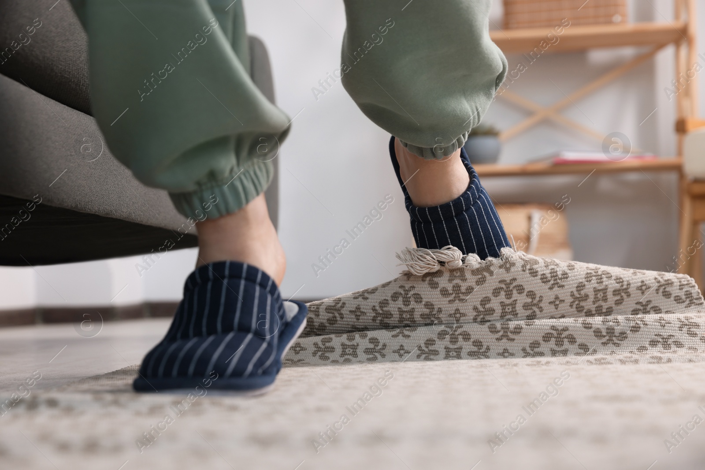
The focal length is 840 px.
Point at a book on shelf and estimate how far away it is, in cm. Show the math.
Pixel: (589, 157)
Endpoints: (532, 161), (657, 157)
Size in the image = sqrt((657 - 532)^2 + (161 - 157)^2) = 125 px
Physical size: about 27.1 cm
Distance = focal length * physical size / size in the image = 840 * 27.1 / 125 = 182.1 cm
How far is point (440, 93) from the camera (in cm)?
73.4
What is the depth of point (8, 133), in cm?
83.1
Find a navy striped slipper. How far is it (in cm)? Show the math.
Pixel: (224, 332)
Endpoints: (135, 388), (280, 297)
Size in the image = sqrt((280 - 135)^2 + (388 - 297)^2) = 171 px
Physical size: about 13.2 cm
Distance = focal length * physical size / size in the image = 840 * 13.2 / 171 = 64.8 cm
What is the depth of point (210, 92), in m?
0.649
